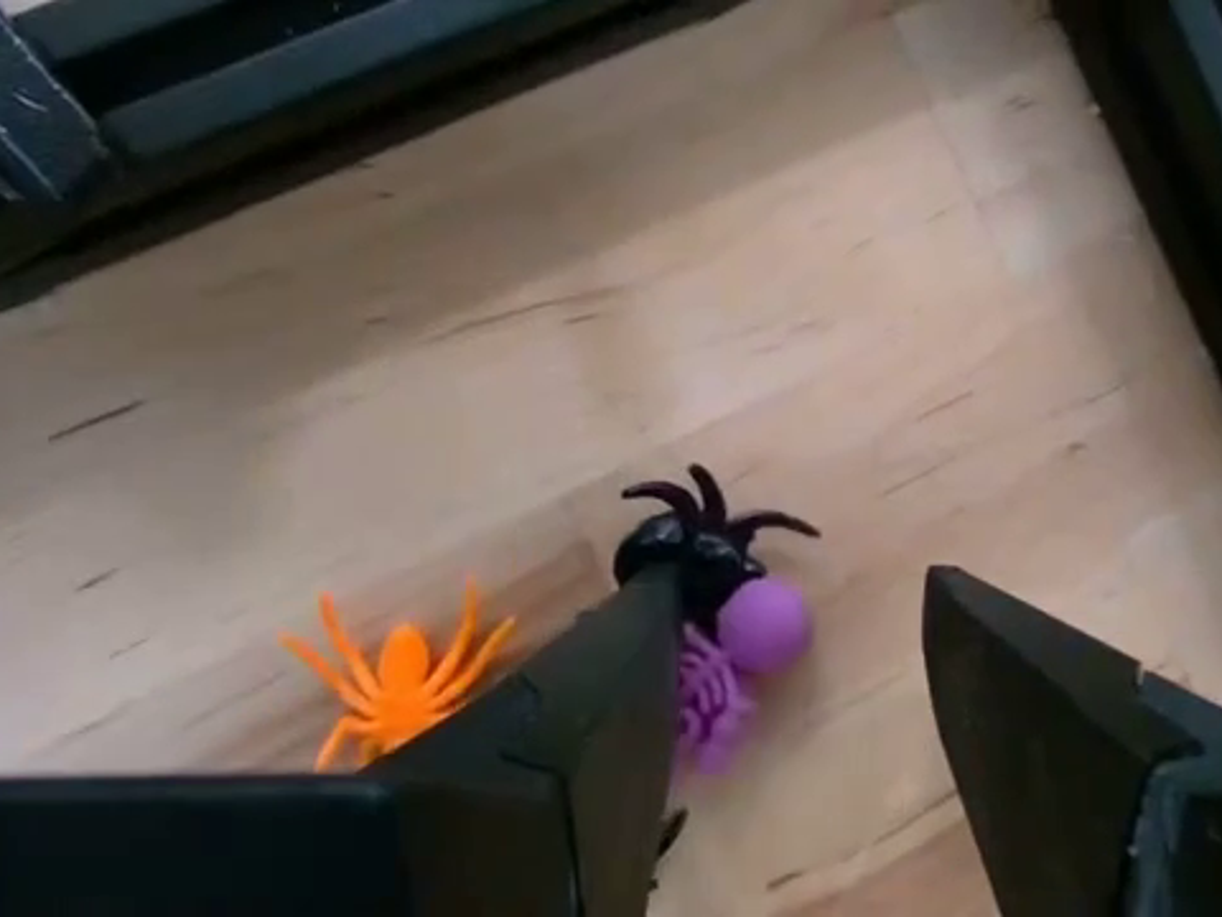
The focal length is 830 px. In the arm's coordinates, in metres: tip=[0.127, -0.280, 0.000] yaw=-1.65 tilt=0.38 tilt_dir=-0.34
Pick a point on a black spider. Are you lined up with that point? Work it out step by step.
Black spider: pixel (698, 536)
Where the gripper would land: (807, 590)
Gap right in the picture: about -0.015 m
Gap up in the picture: about 0.008 m
Picture right, in the arm's axes = (cos(yaw), sin(yaw)) = (cos(-1.65), sin(-1.65)) = (-0.079, -0.997)
Picture up, in the arm's axes = (-sin(yaw), cos(yaw)) = (0.997, -0.079)
Move = gap right * picture right + gap up * picture up = -0.015 * (-0.079, -0.997) + 0.008 * (0.997, -0.079) = (0.009, 0.014) m
New position = tip + move = (0.127, -0.280) + (0.009, 0.014) = (0.136, -0.266) m
Length of the move = sqrt(0.009^2 + 0.014^2) = 0.017 m
Lined up (within 0.02 m)? 0.017 < 0.02, so yes
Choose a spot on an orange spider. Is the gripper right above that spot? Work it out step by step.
Orange spider: pixel (398, 668)
Where the gripper would land: (807, 590)
Gap right in the picture: about -0.054 m
Gap up in the picture: about -0.009 m
Picture right, in the arm's axes = (cos(yaw), sin(yaw)) = (cos(-1.65), sin(-1.65)) = (-0.079, -0.997)
Picture up, in the arm's axes = (-sin(yaw), cos(yaw)) = (0.997, -0.079)
Move = gap right * picture right + gap up * picture up = -0.054 * (-0.079, -0.997) + (-0.009) * (0.997, -0.079) = (-0.005, 0.055) m
New position = tip + move = (0.127, -0.280) + (-0.005, 0.055) = (0.122, -0.225) m
Length of the move = sqrt((-0.005)^2 + 0.055^2) = 0.055 m
Lined up (within 0.02 m)? 0.055 >= 0.02, so no
